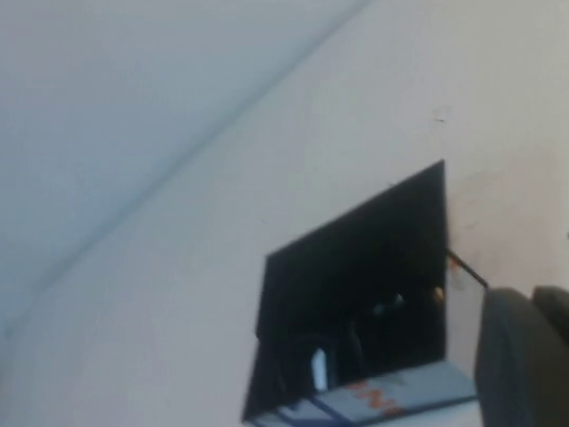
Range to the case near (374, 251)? 0.410 meters
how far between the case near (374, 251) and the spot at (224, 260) 0.293 meters
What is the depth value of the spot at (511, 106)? 0.455 meters
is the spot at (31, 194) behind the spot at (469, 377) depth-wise Yep
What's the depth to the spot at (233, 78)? 0.833 meters
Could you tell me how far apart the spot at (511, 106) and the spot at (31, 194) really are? 0.746 meters
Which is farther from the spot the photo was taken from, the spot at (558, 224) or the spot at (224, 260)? The spot at (224, 260)
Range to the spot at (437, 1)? 0.645 meters
